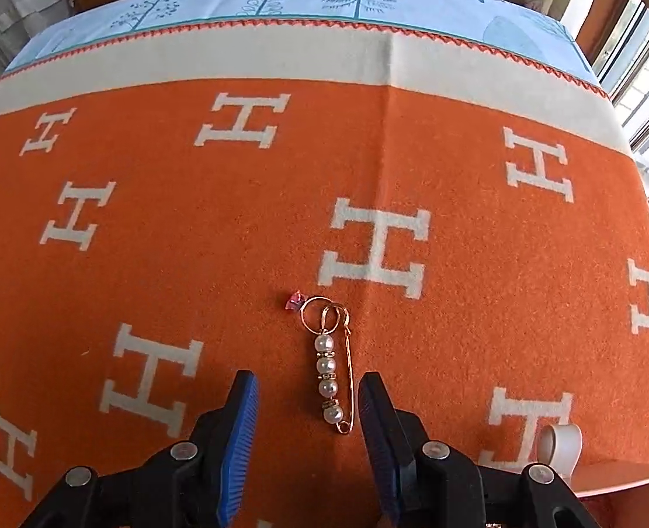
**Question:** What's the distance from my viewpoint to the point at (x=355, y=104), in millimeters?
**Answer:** 193 mm

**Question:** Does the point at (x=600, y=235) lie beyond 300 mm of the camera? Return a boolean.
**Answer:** false

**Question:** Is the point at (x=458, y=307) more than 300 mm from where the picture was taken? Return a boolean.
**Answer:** false

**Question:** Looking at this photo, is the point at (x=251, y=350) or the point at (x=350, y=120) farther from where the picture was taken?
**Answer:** the point at (x=350, y=120)

